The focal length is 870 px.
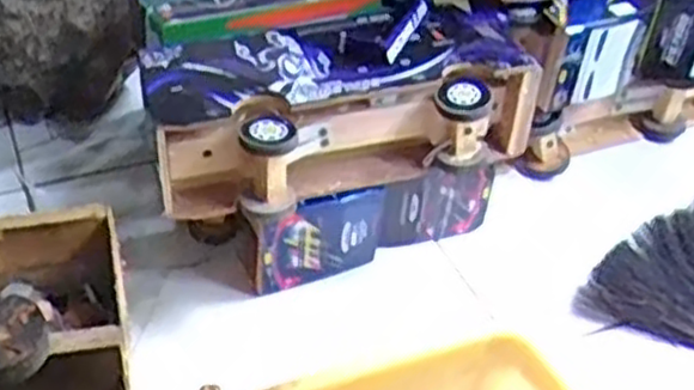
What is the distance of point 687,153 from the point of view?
117.9 centimetres

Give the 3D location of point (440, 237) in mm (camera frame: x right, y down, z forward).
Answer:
(101, 46, 955)

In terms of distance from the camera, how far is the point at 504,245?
1048 mm

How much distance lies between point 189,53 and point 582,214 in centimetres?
59.1

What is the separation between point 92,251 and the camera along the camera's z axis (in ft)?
2.327

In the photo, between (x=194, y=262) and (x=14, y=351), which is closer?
(x=14, y=351)

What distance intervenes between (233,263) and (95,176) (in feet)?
0.658

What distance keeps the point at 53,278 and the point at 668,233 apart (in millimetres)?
614

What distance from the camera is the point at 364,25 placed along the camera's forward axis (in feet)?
2.745

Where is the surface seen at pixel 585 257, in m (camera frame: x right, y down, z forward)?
(0.296, 0.078, 1.118)

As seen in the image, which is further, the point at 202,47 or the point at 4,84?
the point at 4,84

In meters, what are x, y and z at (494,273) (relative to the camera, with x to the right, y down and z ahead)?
(0.163, 0.087, 0.989)

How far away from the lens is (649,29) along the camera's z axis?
95.2 cm

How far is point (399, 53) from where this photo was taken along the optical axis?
31.68 inches

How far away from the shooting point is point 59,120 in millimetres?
1007

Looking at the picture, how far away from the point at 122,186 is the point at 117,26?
17.7 centimetres

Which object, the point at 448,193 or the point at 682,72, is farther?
the point at 682,72

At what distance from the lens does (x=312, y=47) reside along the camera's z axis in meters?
0.809

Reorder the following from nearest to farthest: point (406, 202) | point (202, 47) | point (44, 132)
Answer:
point (202, 47)
point (406, 202)
point (44, 132)

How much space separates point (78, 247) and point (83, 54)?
327 millimetres

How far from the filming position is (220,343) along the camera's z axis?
0.881 metres

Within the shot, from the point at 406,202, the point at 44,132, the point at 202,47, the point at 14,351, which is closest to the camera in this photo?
the point at 14,351

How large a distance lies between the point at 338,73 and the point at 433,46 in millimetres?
102
